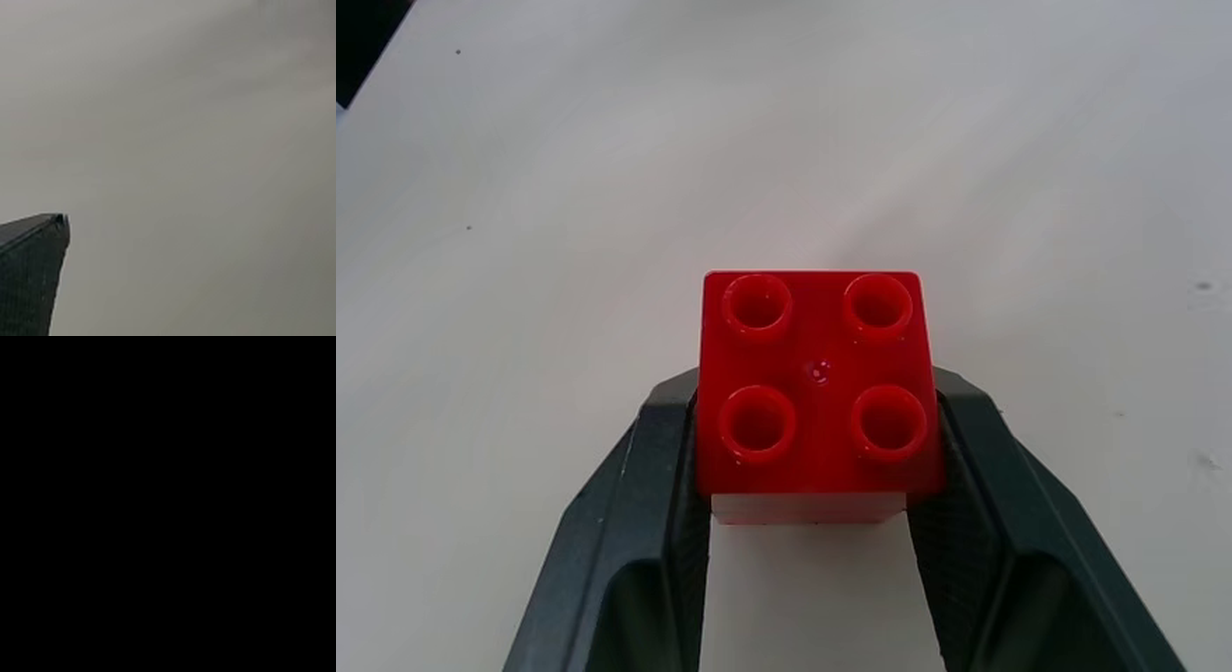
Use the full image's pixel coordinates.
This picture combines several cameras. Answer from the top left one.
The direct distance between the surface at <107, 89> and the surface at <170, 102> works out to 32 mm.
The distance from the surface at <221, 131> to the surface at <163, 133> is 23 mm.
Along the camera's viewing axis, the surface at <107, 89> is 307 mm out.
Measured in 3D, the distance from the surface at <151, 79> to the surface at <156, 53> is 22 mm.
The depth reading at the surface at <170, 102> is 291 mm.
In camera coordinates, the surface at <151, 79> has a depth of 307 mm.
